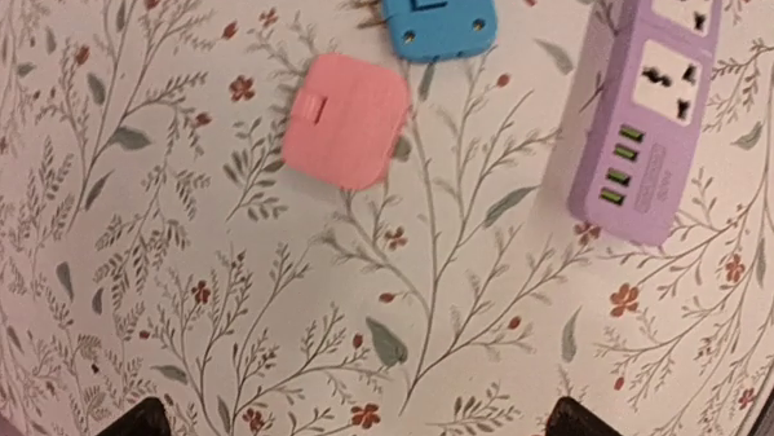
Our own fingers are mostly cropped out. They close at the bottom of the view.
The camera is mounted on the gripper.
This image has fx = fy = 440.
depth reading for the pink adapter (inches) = 8.6
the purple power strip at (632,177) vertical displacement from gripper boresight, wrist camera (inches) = 0.9 up
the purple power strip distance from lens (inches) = 7.0
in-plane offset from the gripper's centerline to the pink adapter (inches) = 0.2 to the left, then 1.5 up
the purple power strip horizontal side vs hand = right
